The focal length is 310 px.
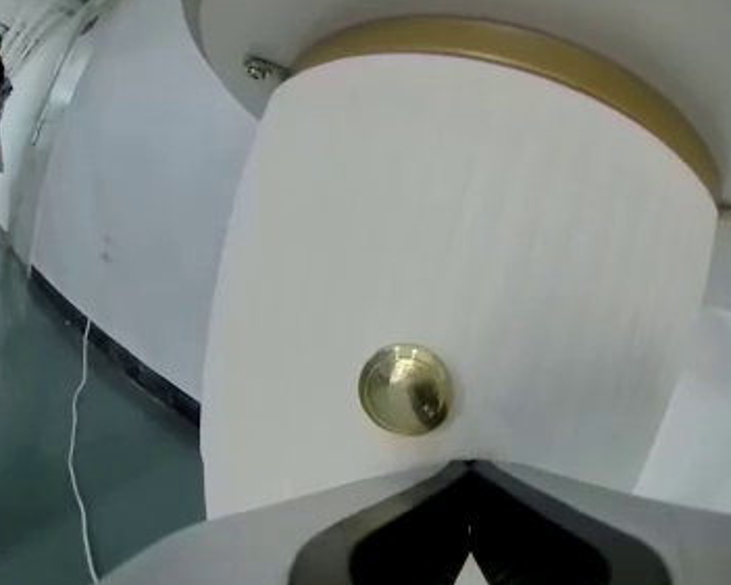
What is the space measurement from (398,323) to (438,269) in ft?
0.072

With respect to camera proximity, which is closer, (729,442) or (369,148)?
(369,148)

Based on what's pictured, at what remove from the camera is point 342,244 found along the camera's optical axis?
0.356ft

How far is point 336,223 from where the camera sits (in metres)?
0.109

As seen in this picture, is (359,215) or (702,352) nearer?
(359,215)

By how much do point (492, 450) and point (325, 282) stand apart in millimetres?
83

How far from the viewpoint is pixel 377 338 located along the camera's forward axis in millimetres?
105

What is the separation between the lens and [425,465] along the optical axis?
0.102 meters

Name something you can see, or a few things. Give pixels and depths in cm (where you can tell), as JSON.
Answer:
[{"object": "drawer", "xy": [440, 236], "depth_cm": 9.7}, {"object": "round brass knob", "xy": [405, 388]}]

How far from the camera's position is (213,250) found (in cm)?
92.1

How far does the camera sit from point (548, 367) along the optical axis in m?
0.089

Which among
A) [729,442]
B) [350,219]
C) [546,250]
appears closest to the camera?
[546,250]

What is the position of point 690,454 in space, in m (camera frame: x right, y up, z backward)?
(0.680, -0.372, -0.391)

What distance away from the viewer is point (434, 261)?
98mm

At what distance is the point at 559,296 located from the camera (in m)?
0.086

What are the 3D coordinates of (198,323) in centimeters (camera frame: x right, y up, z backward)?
(-49.5, -8.6, -94.6)

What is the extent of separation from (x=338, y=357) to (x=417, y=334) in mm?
29

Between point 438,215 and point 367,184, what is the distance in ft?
0.085
